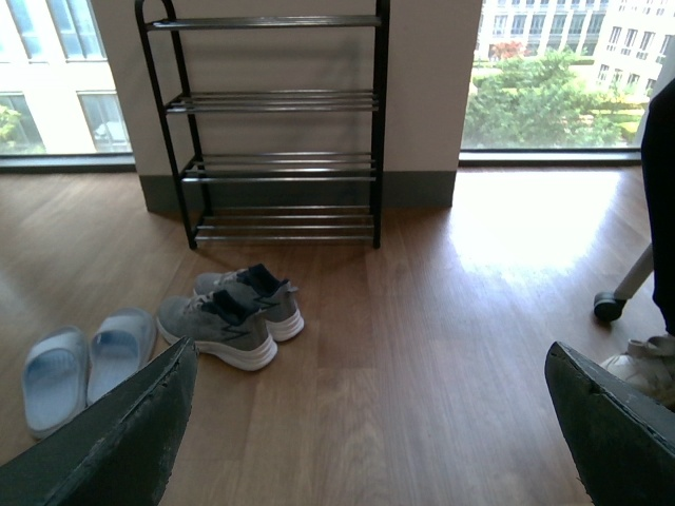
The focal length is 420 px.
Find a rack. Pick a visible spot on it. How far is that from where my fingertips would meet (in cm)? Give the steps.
Where the fingertips would meet: at (370, 352), depth ≈ 10.0 cm
Rack: at (345, 220), depth ≈ 123.7 cm
Ahead = object depth − fingertip depth = 123.7 − 10.0 = 113.7 cm
Right of the fingertips ≈ 1.4 cm
Down from the fingertips ≈ -13.2 cm
Total distance = √(ahead² + right² + down²) = √(113.7² + 1.4² + (-13.2)²) = 114.5 cm
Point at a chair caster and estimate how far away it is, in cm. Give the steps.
Location: (608, 308)
Edges: (610, 292), (610, 320)
Size in the image = 320 − 292 = 28 px
Actual size ≈ 5.9 cm
Depth = focal length × actual size / size in the image = 420 × 5.9 / 28 = 88.5 cm
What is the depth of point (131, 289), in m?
0.96
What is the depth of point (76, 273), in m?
1.01
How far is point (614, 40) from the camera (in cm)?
148.4
